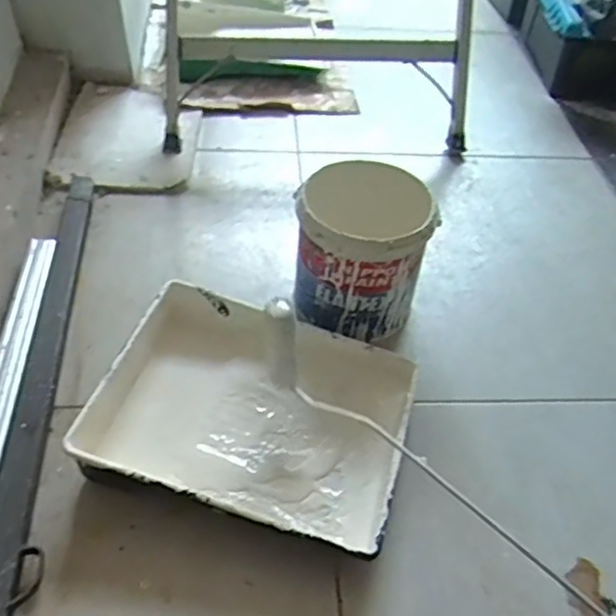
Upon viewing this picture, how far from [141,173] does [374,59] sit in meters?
0.51

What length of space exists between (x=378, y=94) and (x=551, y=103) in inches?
16.87

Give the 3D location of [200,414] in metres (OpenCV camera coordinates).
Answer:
(-0.132, 0.131, 0.800)

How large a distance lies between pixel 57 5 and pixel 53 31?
0.172ft

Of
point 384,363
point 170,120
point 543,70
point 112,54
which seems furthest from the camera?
point 543,70

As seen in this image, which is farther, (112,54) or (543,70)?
(543,70)

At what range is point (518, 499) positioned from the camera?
2.510 feet

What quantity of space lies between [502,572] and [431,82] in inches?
34.80

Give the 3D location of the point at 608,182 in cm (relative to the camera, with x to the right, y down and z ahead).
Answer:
(57.8, -24.2, 124.8)

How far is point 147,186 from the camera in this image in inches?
45.33

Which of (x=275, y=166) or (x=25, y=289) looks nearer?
(x=25, y=289)

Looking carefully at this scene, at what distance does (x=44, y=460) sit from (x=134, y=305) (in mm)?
263

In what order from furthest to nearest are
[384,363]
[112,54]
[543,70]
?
[543,70], [112,54], [384,363]

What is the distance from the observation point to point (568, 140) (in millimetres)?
1366

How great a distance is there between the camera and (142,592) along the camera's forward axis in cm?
68.1

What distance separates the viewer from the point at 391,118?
1353mm

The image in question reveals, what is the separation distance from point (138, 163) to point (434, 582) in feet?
2.83

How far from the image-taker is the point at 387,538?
71.1 cm

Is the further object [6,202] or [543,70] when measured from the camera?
[543,70]

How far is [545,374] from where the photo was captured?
94.2 cm

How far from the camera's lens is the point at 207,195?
1.15 metres

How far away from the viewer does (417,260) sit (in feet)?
2.78

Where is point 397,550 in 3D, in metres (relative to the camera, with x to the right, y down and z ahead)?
(0.097, 0.263, 0.702)
